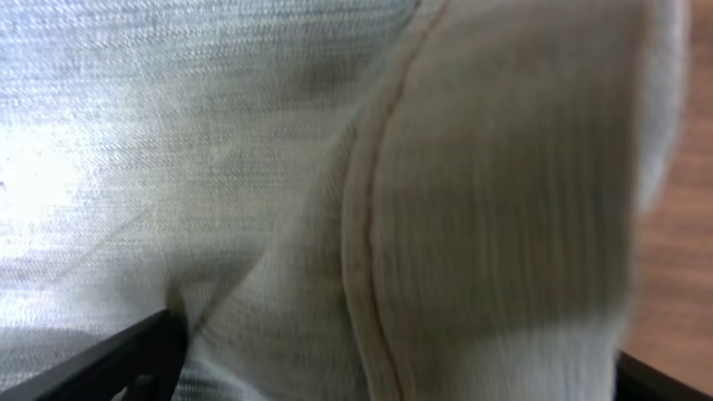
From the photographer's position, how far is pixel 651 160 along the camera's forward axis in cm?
8.4

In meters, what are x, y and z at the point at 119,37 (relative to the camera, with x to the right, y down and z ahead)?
(-0.054, -0.037, 0.083)

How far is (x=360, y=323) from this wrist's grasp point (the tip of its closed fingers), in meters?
0.009

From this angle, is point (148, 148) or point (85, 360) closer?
point (85, 360)

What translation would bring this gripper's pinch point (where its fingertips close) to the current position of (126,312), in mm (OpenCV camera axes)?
(-62, -3, 4)

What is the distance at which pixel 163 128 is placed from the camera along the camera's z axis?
0.087 m

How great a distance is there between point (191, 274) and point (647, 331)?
12.5 cm

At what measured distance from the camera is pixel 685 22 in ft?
0.262

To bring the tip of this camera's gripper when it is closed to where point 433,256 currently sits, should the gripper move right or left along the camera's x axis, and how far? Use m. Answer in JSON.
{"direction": "right", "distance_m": 0.019}

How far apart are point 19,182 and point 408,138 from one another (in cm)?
9.8

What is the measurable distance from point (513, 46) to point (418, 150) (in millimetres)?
30

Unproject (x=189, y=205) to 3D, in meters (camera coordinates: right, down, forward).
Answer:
(-0.041, 0.002, 0.091)

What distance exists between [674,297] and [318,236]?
0.318 ft

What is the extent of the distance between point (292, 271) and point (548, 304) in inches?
2.40

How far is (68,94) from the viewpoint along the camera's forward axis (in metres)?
0.086

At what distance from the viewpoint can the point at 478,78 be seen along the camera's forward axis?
0.078m

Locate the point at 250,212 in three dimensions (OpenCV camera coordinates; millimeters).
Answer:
(-25, 3, 90)

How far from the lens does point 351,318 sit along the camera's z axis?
8.7 cm

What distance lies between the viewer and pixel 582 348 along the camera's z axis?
0.074 metres

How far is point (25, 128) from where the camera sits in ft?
0.287

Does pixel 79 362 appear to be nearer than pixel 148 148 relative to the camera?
Yes

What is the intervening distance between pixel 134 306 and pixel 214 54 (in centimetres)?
7.1

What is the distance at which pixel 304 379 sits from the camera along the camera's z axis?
93 millimetres
